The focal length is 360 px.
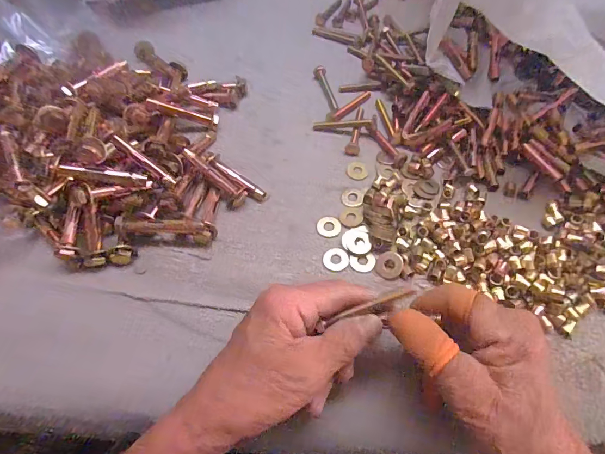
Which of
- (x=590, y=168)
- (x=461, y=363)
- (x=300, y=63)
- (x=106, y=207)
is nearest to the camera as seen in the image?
(x=461, y=363)

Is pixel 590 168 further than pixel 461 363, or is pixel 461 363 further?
pixel 590 168

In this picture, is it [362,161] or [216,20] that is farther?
[216,20]

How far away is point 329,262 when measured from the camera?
28.9 cm

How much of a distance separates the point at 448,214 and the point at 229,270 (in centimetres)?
18.8

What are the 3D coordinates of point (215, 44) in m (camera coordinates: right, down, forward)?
(-0.099, -0.210, 0.425)

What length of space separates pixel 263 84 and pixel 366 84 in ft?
0.371

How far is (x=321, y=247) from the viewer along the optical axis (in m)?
0.297

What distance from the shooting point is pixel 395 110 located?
365mm

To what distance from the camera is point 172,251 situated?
0.946 feet

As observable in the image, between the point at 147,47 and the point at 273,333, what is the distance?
1.185 feet

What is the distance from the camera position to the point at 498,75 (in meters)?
0.362

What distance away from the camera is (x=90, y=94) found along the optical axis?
325 mm

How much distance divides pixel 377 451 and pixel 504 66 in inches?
15.11

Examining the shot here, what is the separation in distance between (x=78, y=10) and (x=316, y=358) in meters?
0.463

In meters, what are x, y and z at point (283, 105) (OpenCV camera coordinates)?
(-0.019, -0.129, 0.384)

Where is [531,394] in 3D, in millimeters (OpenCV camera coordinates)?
(113, 83, 170)

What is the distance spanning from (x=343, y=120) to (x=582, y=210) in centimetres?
23.3

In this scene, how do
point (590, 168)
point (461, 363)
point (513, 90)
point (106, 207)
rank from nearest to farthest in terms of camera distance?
point (461, 363) → point (106, 207) → point (590, 168) → point (513, 90)

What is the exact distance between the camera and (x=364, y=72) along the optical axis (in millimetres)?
399

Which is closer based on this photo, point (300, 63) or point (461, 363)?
point (461, 363)

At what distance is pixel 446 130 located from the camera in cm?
34.0

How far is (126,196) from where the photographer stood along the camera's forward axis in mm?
286
